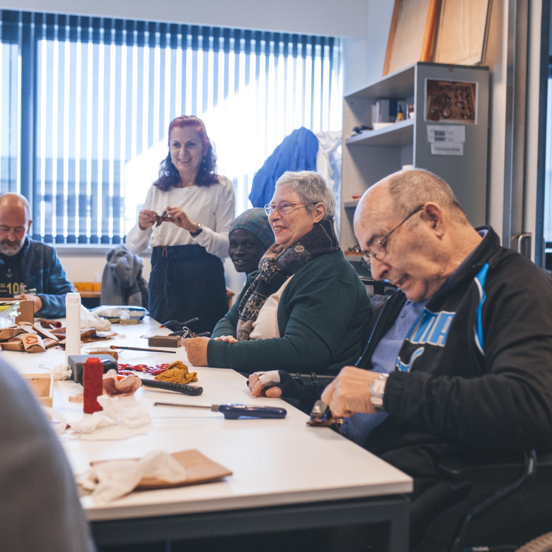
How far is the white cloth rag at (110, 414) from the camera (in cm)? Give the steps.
Edge pixels: (71, 425), (149, 416)
True size across the line of sight: about 16.2 cm
Apparent size = sqrt((149 - 71)^2 + (425 - 416)^2) = 79 px
Focal length: about 610 px
Depth = focal length * true size / apparent size = 610 * 16.2 / 79 = 125.1 cm
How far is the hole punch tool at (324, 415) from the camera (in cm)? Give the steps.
Edge pixels: (311, 411), (342, 423)
True size across the line of sight: about 6.9 cm
Apparent size = sqrt((342 - 311)^2 + (423 - 411)^2) = 33 px
Depth = focal length * true size / apparent size = 610 * 6.9 / 33 = 127.5 cm
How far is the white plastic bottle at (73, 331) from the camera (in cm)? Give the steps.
Edge pixels: (73, 292), (73, 355)
True size across the line of sight: about 19.2 cm
Apparent size = 355 - 292 = 63 px
Depth = focal length * true size / apparent size = 610 * 19.2 / 63 = 185.9 cm
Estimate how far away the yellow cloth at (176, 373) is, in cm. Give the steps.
Edge pixels: (155, 376), (197, 380)
True size across the line of sight: about 11.6 cm
Apparent size = sqrt((197 - 155)^2 + (380 - 376)^2) = 42 px
Depth = focal length * true size / apparent size = 610 * 11.6 / 42 = 168.5 cm
